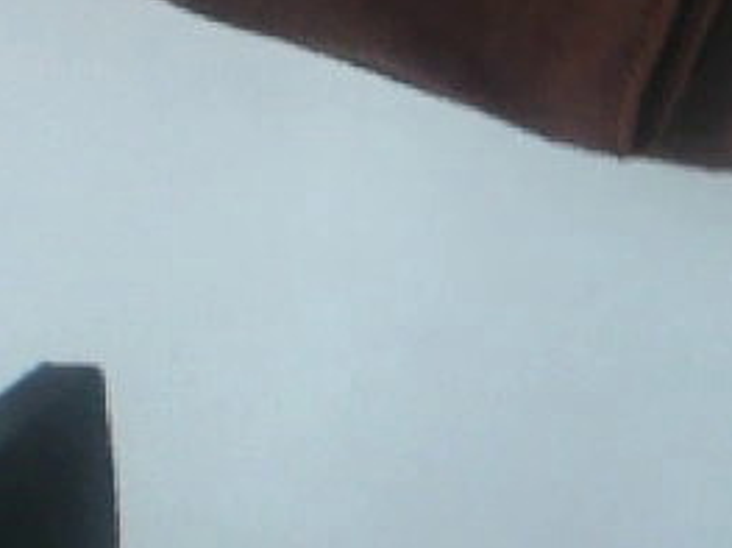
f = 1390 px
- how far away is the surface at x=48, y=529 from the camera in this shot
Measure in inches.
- About 4.4 inches from the camera.
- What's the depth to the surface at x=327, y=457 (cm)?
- That's 31.2 centimetres.
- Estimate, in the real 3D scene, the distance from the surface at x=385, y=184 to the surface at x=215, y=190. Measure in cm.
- About 3.7 centimetres, straight-line.
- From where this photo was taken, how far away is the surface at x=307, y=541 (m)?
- Somewhere near 0.319 metres.
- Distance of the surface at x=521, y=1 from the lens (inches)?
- Roughly 10.4 inches from the viewpoint.
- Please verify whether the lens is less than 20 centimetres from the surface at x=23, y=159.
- no
